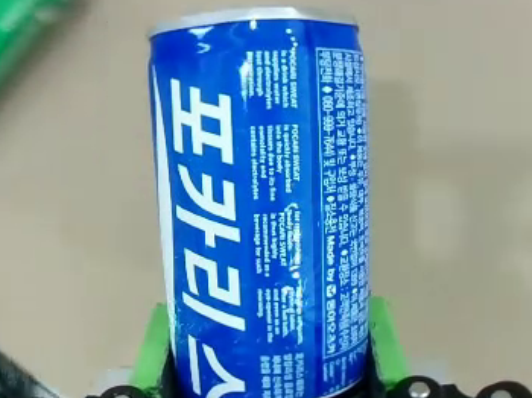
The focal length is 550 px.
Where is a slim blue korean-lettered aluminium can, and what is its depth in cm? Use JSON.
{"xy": [259, 240], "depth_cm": 10.1}
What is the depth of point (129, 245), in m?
0.272
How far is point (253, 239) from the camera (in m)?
0.101
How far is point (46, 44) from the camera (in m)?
0.285
